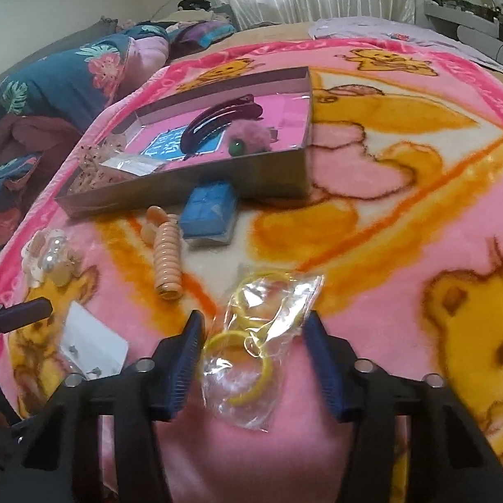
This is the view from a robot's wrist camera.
To pick up the blue box at column 209, row 212, how wide is it across (centimetres)? 3.5 centimetres
